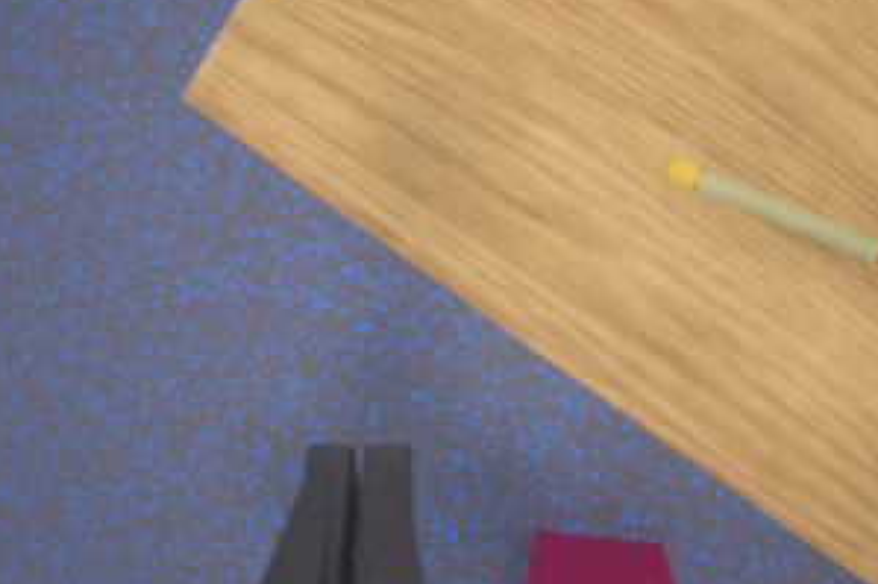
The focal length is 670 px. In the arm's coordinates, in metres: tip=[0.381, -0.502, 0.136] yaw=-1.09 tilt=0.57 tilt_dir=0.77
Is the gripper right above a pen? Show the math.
Pen: at (779, 212)
Spot straight below the gripper: (454, 343)
Gap right in the picture: about 0.117 m
Gap up in the picture: about 0.049 m
Picture right, in the arm's axes = (cos(yaw), sin(yaw)) = (cos(-1.09), sin(-1.09)) = (0.462, -0.887)
Picture up, in the arm's axes = (-sin(yaw), cos(yaw)) = (0.887, 0.462)
Move = gap right * picture right + gap up * picture up = 0.117 * (0.462, -0.887) + 0.049 * (0.887, 0.462) = (0.098, -0.081) m
New position = tip + move = (0.381, -0.502) + (0.098, -0.081) = (0.479, -0.583) m
Distance to move = sqrt(0.098^2 + (-0.081)^2) = 0.127 m
Lined up (within 0.02 m)? 0.127 >= 0.02, so no
